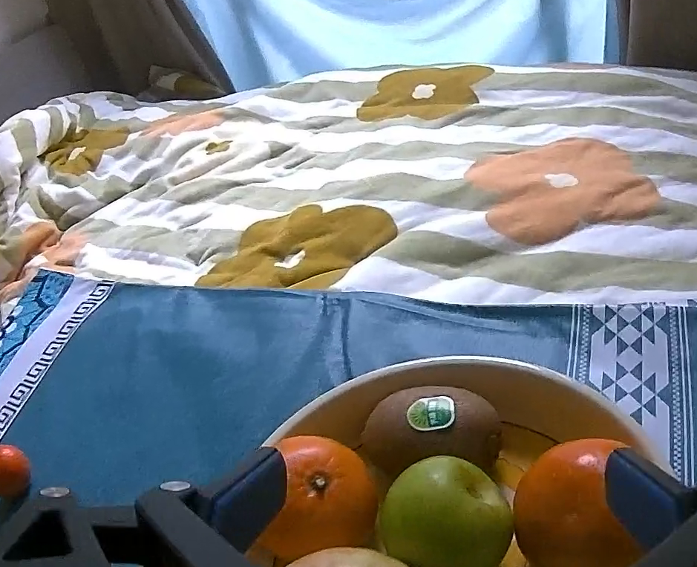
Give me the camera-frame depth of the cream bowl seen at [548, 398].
24.3 centimetres
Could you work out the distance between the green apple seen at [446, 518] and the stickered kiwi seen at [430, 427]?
5.3 centimetres
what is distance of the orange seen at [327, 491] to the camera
21.1 centimetres
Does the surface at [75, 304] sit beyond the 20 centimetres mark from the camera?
yes
